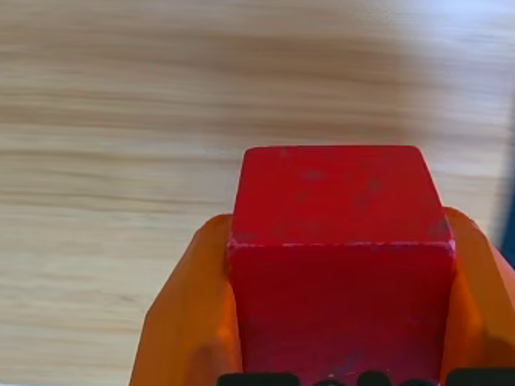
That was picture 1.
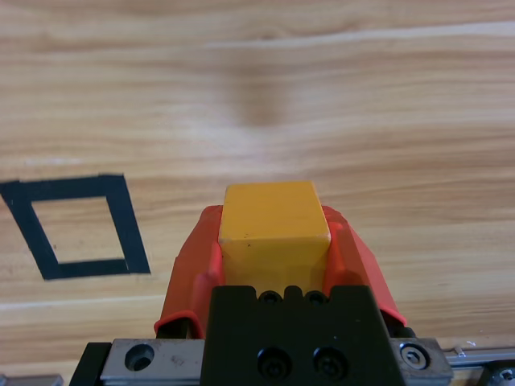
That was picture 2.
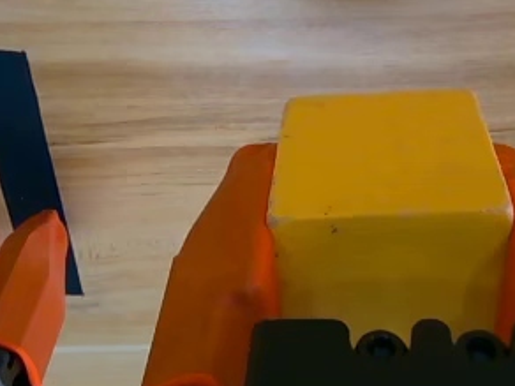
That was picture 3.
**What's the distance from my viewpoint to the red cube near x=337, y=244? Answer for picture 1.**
~10.4 centimetres.

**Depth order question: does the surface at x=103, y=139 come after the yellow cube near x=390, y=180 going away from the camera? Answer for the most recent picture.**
Yes.

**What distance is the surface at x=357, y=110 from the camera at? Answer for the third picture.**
~13.2 centimetres.

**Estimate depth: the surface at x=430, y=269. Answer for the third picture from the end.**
~10.5 centimetres.

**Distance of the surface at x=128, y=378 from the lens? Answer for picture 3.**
~31.0 centimetres.

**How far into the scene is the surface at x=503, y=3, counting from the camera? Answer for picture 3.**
~20.5 centimetres.

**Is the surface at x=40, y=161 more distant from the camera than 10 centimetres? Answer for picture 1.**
Yes.

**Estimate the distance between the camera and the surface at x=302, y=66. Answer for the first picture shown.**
~15.6 centimetres.

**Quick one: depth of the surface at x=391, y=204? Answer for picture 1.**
~11.3 centimetres.

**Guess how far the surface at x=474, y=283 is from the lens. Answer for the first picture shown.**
~10.3 centimetres.

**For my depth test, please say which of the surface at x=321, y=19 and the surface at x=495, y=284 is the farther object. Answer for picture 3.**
The surface at x=321, y=19.

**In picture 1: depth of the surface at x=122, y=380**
~21.9 centimetres.

